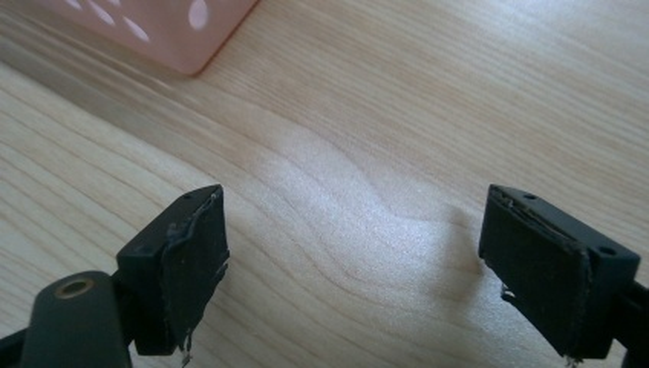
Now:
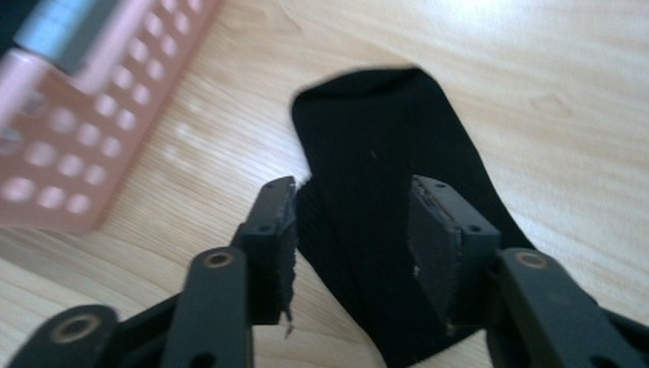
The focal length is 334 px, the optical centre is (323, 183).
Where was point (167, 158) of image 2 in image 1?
[302, 8]
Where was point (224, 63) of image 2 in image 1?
out of view
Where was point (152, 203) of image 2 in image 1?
[277, 55]
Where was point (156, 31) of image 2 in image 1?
out of view
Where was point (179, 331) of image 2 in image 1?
on the gripper
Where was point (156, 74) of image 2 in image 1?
out of view
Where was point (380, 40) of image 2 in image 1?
out of view
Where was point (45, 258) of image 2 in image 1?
[123, 105]
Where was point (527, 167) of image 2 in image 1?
out of view
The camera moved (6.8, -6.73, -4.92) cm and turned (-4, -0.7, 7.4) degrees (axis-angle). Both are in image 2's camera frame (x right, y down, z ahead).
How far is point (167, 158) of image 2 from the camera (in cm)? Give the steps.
In image 1: (302, 8)
Lens distortion: small
Corrected for the turn = (302, 8) rotated by (4, 0.7, -7.4) degrees = (281, -18)
Shift in y = -18 - 158 = -176 px
Pixels from centre = -18 - 183 = -201 px
Depth = (focal length * move down - pixels from centre * move ahead) / shift = (334 * (-6.73) - (-201) * (-4.92)) / (-176) = (-2247.82 - 988.92) / (-176) = -3236.74 / (-176) = 18.4 cm
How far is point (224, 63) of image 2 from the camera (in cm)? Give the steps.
In image 1: out of view, so can't triangulate
Depth ≈ 19.5 cm
